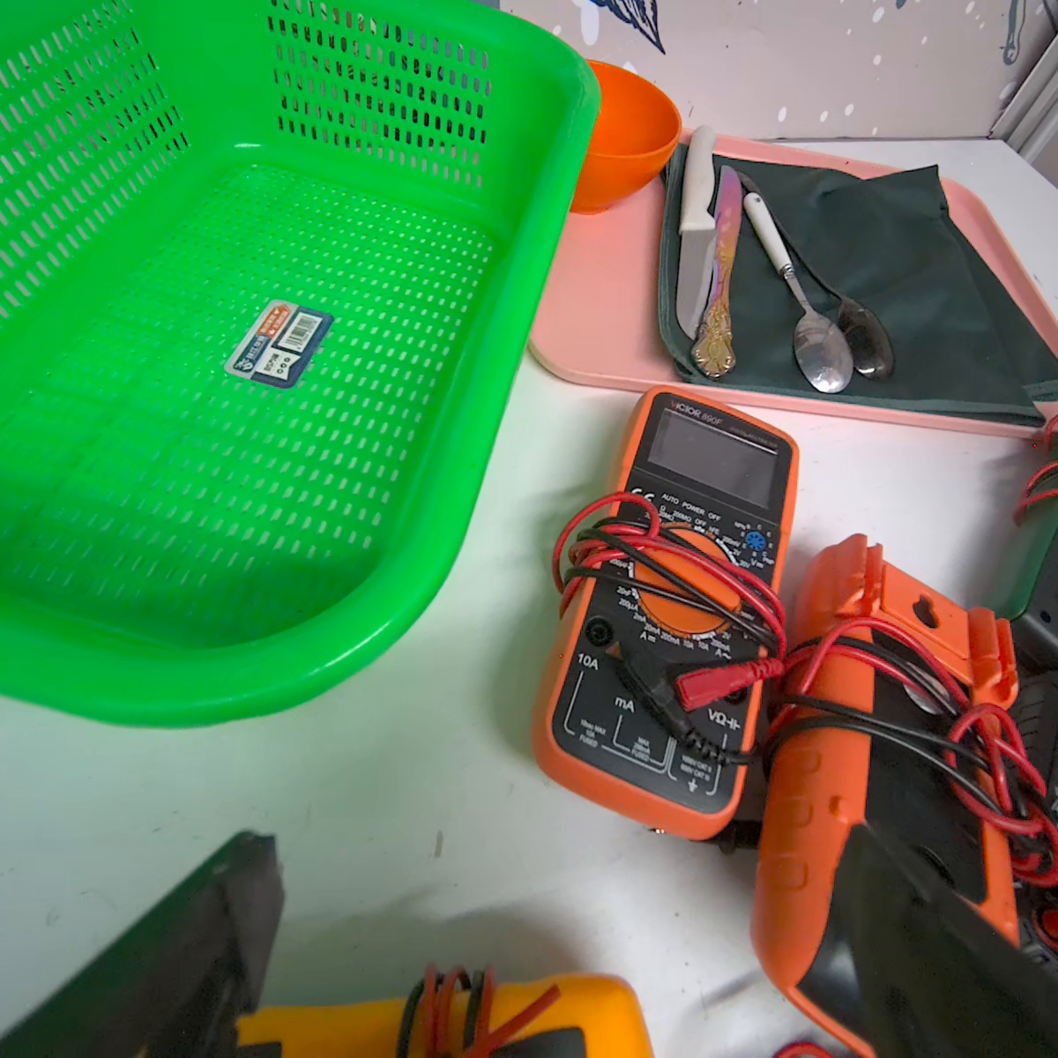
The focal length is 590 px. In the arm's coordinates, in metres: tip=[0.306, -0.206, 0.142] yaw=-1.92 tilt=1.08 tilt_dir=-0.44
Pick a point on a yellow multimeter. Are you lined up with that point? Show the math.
Yellow multimeter: pixel (530, 1012)
Where the gripper would land, going straight down: (495, 903)
Error right in the picture ≈ 0.007 m
Error up in the picture ≈ -0.025 m
Picture right, in the arm's axes = (cos(yaw), sin(yaw)) = (cos(-1.92), sin(-1.92)) = (-0.342, -0.940)
Picture up, in the arm's axes = (-sin(yaw), cos(yaw)) = (0.940, -0.342)
Move = error right × picture right + error up × picture up = 0.007 × (-0.342, -0.940) + (-0.025) × (0.940, -0.342) = (-0.026, 0.002) m
Target = tip + move = (0.306, -0.206) + (-0.026, 0.002) = (0.280, -0.204) m
Length of the move = √((-0.026)² + 0.002²) = 0.026 m
Lined up (within 0.02 m)? 0.026 ≥ 0.02, so no
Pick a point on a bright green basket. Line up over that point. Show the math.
Bright green basket: pixel (182, 694)
Where the gripper would land, going straight down: (495, 903)
Error right in the picture ≈ -0.078 m
Error up in the picture ≈ 0.031 m
Picture right, in the arm's axes = (cos(yaw), sin(yaw)) = (cos(-1.92), sin(-1.92)) = (-0.342, -0.940)
Picture up, in the arm's axes = (-sin(yaw), cos(yaw)) = (0.940, -0.342)
Move = error right × picture right + error up × picture up = -0.078 × (-0.342, -0.940) + 0.031 × (0.940, -0.342) = (0.056, 0.063) m
Target = tip + move = (0.306, -0.206) + (0.056, 0.063) = (0.362, -0.143) m
Length of the move = √(0.056² + 0.063²) = 0.084 m
Lined up before the move (within 0.02 m)? 0.084 ≥ 0.02, so no
